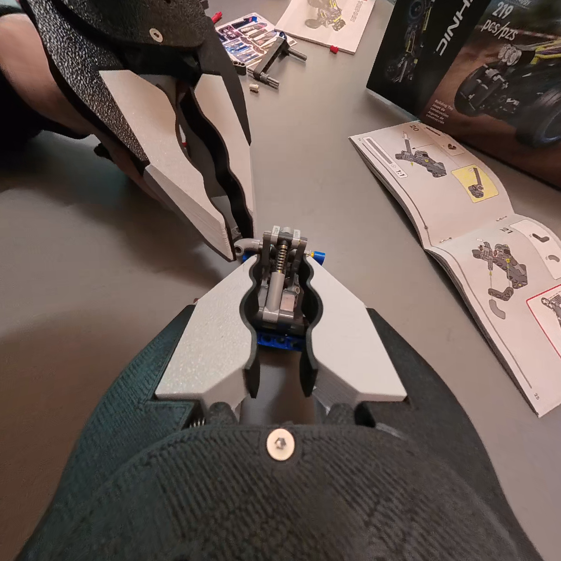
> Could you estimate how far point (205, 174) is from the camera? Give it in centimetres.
16.8 centimetres.
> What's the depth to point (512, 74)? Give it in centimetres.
18.9 centimetres.
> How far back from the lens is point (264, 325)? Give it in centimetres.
12.9 centimetres.
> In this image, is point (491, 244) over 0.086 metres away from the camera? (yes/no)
Yes.
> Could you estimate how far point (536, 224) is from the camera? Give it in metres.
0.201 metres.
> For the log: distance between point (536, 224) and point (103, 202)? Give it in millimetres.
365 millimetres.
